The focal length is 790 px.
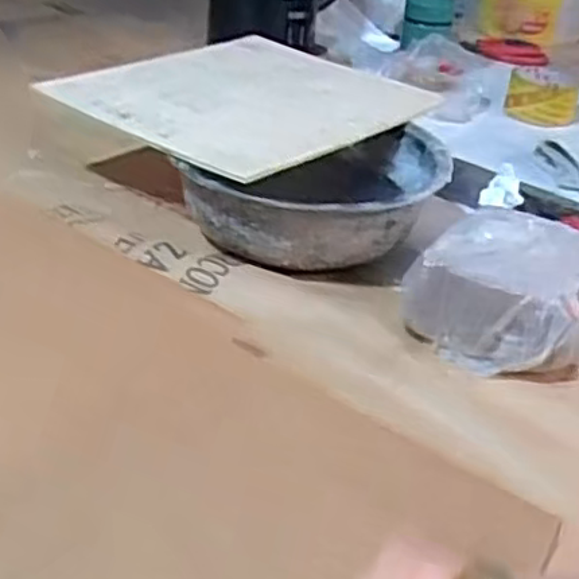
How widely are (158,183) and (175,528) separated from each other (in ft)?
1.300

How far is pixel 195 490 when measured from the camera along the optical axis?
0.392 meters

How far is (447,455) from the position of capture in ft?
1.424

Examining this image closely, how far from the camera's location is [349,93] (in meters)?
0.726

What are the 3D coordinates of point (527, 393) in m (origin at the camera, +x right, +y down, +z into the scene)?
(0.152, 0.067, 0.496)

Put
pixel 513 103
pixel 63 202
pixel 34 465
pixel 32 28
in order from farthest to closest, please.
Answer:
pixel 32 28
pixel 513 103
pixel 63 202
pixel 34 465

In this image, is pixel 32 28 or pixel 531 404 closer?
pixel 531 404

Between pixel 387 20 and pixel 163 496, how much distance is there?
1.028 metres

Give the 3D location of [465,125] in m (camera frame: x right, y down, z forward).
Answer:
(0.204, -0.190, 0.921)

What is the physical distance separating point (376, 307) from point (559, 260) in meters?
0.129

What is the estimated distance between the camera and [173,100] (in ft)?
2.187

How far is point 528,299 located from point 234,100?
1.061 ft

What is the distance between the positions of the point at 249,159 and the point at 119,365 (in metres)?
0.209

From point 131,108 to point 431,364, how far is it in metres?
0.322

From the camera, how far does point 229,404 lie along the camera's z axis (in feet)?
1.446

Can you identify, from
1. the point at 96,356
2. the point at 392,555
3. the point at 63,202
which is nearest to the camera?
the point at 392,555

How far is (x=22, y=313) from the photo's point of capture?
0.462 meters

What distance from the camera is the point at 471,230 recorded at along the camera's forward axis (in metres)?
0.552

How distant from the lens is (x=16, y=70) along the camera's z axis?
95.1 cm

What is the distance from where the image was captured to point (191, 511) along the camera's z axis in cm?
38.1

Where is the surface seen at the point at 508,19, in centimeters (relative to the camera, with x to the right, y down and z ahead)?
(34.9, -42.9, 127.1)

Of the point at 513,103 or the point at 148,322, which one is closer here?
the point at 148,322

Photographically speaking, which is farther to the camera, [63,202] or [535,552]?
[63,202]
